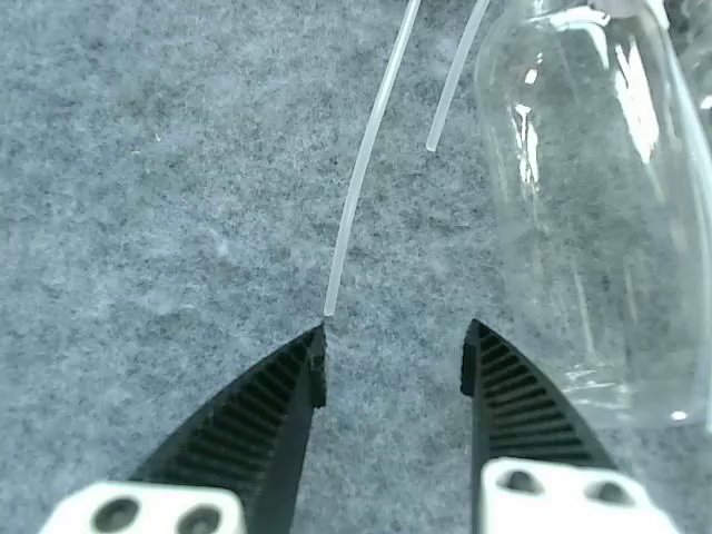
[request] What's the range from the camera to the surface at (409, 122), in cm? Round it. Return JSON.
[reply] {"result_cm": 14}
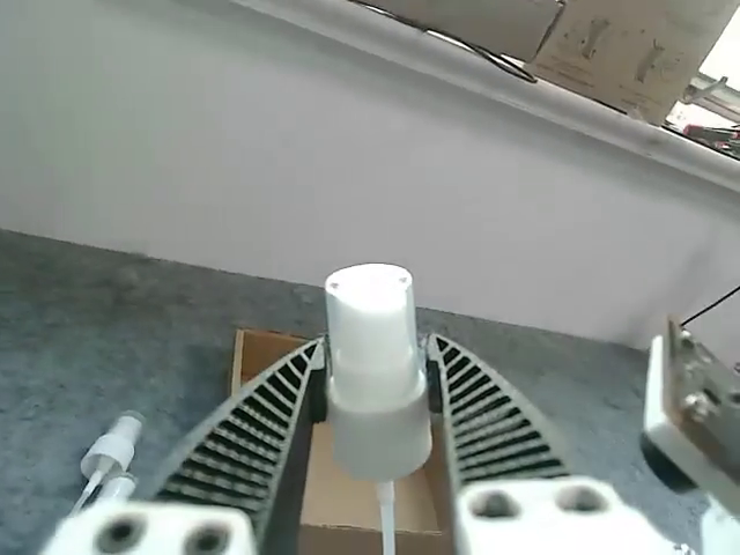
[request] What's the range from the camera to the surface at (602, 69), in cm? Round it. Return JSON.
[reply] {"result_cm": 53}
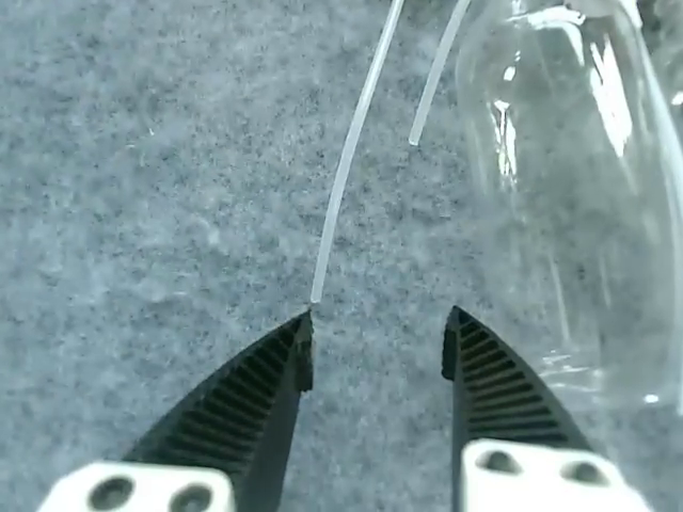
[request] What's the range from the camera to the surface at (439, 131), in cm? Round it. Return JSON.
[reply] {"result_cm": 14}
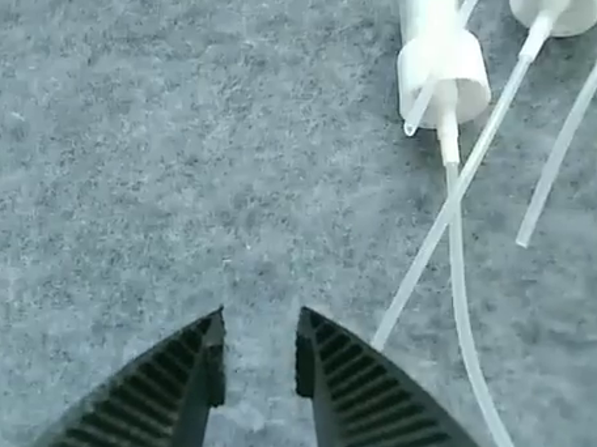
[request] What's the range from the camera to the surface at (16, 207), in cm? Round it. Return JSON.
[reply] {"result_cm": 20}
